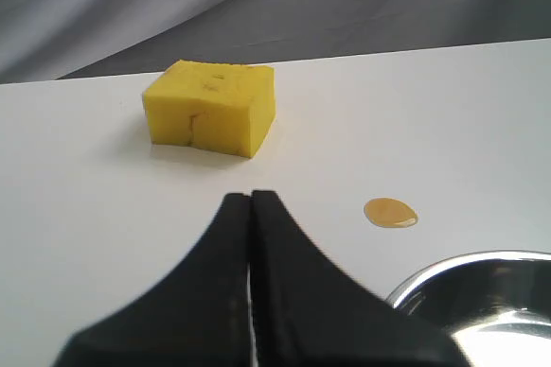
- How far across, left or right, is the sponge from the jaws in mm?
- Maybe 37mm left.
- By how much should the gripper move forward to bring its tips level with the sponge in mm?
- Approximately 342mm.
